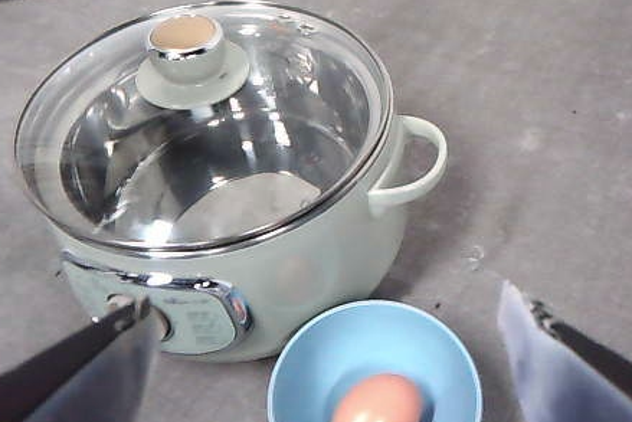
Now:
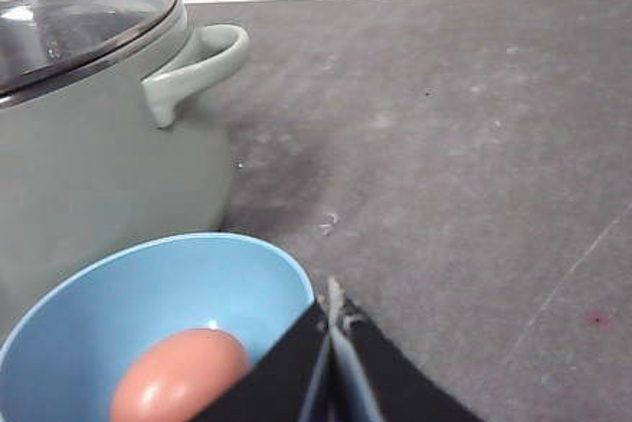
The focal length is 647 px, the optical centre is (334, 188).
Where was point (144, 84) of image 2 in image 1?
[369, 194]
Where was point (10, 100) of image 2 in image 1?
[285, 229]
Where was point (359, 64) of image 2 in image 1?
[513, 52]
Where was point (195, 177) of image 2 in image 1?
[387, 239]
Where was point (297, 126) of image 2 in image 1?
[452, 129]
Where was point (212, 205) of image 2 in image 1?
[393, 250]
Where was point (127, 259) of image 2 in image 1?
[340, 311]
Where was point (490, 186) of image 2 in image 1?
[617, 247]
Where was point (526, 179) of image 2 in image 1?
out of view
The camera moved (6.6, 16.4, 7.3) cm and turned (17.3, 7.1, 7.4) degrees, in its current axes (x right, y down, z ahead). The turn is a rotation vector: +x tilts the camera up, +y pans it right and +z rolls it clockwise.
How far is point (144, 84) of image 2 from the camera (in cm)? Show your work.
Same point in image 1: (369, 194)
Lens distortion: small
With the camera's turn undone = (369, 194) rotated by (-17.3, -7.1, -7.4) degrees = (302, 396)
Parallax in y = 396 − 84 = 312 px
Pixels from centre = 396 − 188 = 208 px
Depth = (focal length × move down − pixels from centre × move ahead) ÷ parallax = (647 × 16.4 − 208 × 7.3) ÷ 312 = (10610.8 − 1518.4) ÷ 312 = 9092.4 ÷ 312 = 29.1 cm
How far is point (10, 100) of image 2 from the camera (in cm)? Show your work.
Same point in image 1: (285, 229)
Lens distortion: small
With the camera's turn undone = (285, 229) rotated by (-17.3, -7.1, -7.4) degrees = (216, 450)
Parallax in y = 450 − 100 = 350 px
Pixels from centre = 450 − 188 = 262 px
Depth = (focal length × move down − pixels from centre × move ahead) ÷ parallax = (647 × 16.4 − 262 × 7.3) ÷ 350 = (10610.8 − 1912.6) ÷ 350 = 8698.2 ÷ 350 = 24.9 cm
